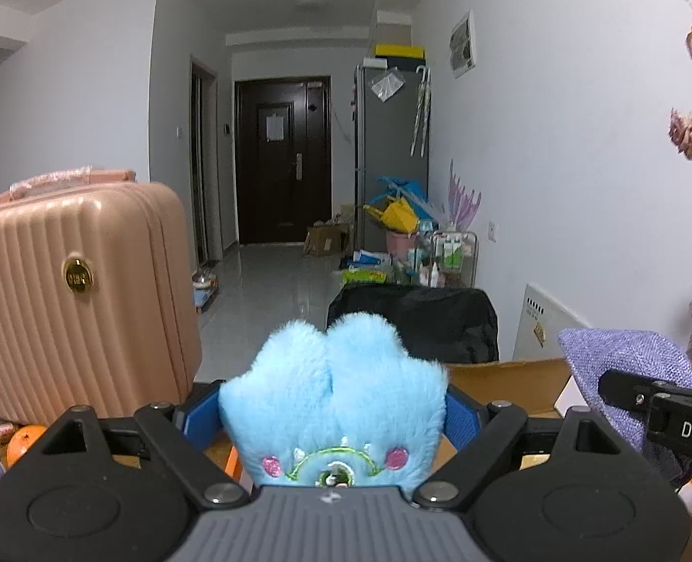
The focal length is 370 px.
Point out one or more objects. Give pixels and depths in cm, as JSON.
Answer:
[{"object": "cloth", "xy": [623, 352], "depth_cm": 16.2}, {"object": "fluffy light-blue plush toy", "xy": [334, 399], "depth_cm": 12.4}, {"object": "pink ribbed suitcase", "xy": [58, 301], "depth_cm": 22.0}]

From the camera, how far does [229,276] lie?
10.998 feet

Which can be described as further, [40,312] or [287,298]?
[287,298]

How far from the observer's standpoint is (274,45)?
3.695m

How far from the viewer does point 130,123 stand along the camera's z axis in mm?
2038

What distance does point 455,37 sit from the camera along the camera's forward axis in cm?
176.2

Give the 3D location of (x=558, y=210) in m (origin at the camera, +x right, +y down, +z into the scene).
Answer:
(0.721, -0.243, 1.085)

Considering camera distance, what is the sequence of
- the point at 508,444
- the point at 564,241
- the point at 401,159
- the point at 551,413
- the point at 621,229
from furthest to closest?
the point at 401,159 > the point at 564,241 > the point at 621,229 > the point at 551,413 > the point at 508,444

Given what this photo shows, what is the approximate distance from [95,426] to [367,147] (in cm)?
278.0

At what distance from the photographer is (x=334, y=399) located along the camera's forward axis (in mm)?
124

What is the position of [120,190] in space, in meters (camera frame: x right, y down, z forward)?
(-0.171, -0.072, 0.239)

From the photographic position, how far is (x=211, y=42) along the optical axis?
3.061 m

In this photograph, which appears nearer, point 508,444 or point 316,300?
point 508,444

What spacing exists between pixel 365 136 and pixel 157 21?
1814mm

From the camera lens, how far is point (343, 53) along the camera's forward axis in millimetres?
3870

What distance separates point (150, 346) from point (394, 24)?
3676 mm

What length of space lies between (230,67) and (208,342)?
3.518 m

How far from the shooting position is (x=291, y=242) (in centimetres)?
461.3
